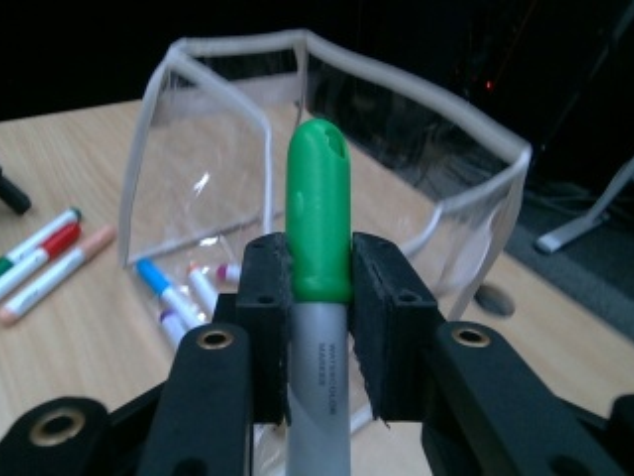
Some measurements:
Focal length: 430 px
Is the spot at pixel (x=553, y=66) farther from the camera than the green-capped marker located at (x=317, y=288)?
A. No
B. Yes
B
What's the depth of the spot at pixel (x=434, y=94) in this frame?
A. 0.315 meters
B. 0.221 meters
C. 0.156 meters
A
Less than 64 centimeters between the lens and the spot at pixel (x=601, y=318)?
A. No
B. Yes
A
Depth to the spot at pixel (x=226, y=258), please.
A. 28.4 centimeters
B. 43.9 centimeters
B
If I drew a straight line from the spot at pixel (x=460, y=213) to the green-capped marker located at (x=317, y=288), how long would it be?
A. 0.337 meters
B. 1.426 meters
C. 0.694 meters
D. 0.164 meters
D
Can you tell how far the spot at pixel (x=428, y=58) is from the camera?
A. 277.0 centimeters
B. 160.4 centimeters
B
